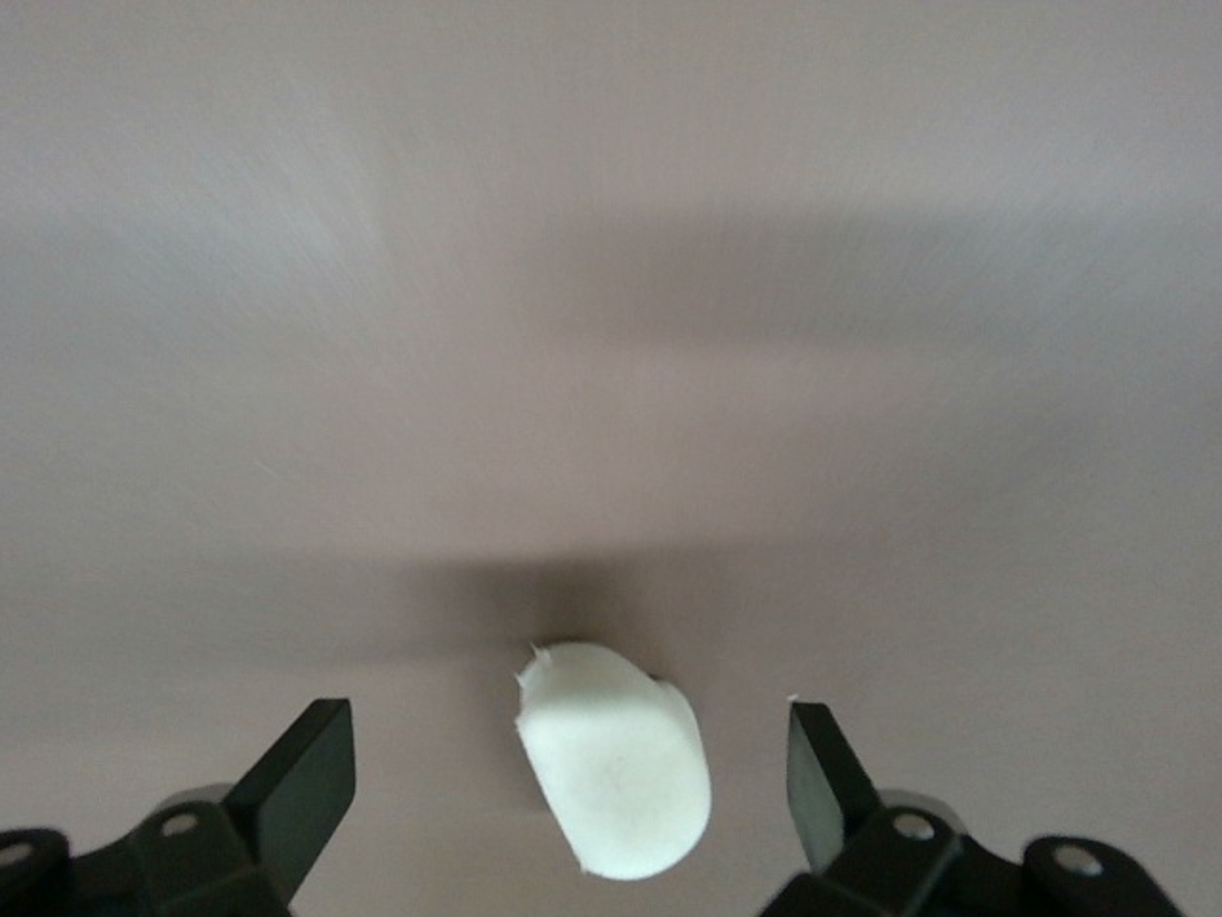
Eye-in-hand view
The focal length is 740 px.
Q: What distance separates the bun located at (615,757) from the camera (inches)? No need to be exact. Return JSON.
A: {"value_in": 7}
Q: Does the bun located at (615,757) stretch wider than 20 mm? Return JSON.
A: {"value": true}
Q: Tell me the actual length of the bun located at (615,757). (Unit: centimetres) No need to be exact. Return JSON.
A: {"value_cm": 6}
